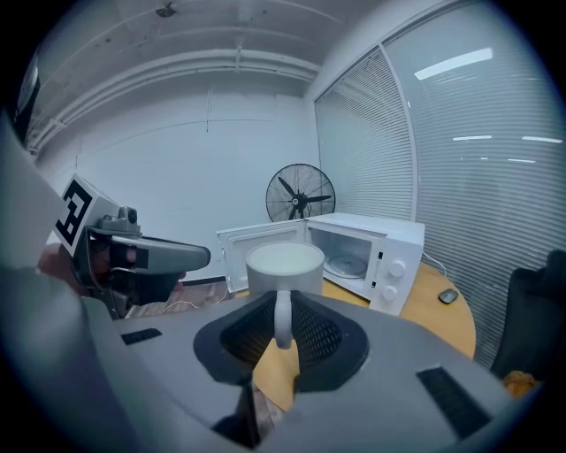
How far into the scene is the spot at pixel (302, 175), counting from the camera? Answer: Around 132cm
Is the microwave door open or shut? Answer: Open
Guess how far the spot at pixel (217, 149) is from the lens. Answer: Around 140cm
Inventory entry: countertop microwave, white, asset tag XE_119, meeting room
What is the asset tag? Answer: XE_119
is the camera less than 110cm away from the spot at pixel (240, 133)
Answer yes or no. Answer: No
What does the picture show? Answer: A robot or hand-held gripper's camera looks over a white mug toward a white appliance on a round table, with a black fan by the wall behind.
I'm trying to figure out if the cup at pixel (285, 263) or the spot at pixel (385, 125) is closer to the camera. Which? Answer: The cup at pixel (285, 263)
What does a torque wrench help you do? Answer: It helps you tighten a bolt or nut to a set torque.
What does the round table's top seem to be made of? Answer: It seems to be made of light wood or a wood-look laminate.
